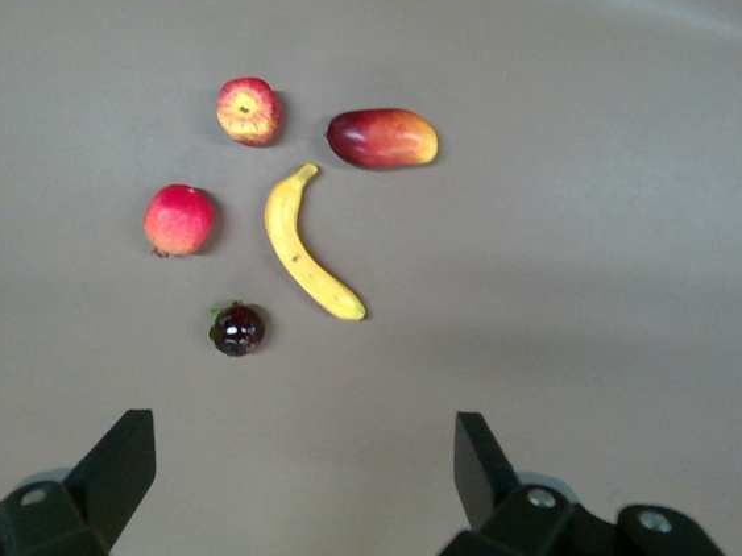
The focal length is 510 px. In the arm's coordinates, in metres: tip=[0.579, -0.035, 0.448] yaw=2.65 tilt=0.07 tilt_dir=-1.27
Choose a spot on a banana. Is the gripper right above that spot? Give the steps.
Banana: pixel (324, 289)
Where the gripper would land: (346, 280)
Gap right in the picture ~ -0.024 m
Gap up in the picture ~ -0.005 m
Picture right, in the arm's axes = (cos(yaw), sin(yaw)) = (cos(2.65), sin(2.65)) = (-0.882, 0.472)
Picture up, in the arm's axes = (-sin(yaw), cos(yaw)) = (-0.472, -0.882)
Move = gap right * picture right + gap up * picture up = -0.024 * (-0.882, 0.472) + (-0.005) * (-0.472, -0.882) = (0.024, -0.007) m
Goal = tip + move = (0.579, -0.035) + (0.024, -0.007) = (0.603, -0.042) m
Distance to move = sqrt(0.024**2 + (-0.007)**2) = 0.025 m
Lined up (within 0.02 m)? 0.025 >= 0.02, so no
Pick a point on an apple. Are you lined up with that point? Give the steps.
Apple: pixel (248, 102)
Where the gripper would land: (346, 280)
Gap right in the picture ~ -0.099 m
Gap up in the picture ~ 0.201 m
Picture right, in the arm's axes = (cos(yaw), sin(yaw)) = (cos(2.65), sin(2.65)) = (-0.882, 0.472)
Picture up, in the arm's axes = (-sin(yaw), cos(yaw)) = (-0.472, -0.882)
Move = gap right * picture right + gap up * picture up = -0.099 * (-0.882, 0.472) + 0.201 * (-0.472, -0.882) = (-0.008, -0.224) m
Goal = tip + move = (0.579, -0.035) + (-0.008, -0.224) = (0.571, -0.259) m
Distance to move = sqrt((-0.008)**2 + (-0.224)**2) = 0.224 m
Lined up (within 0.02 m)? 0.224 >= 0.02, so no
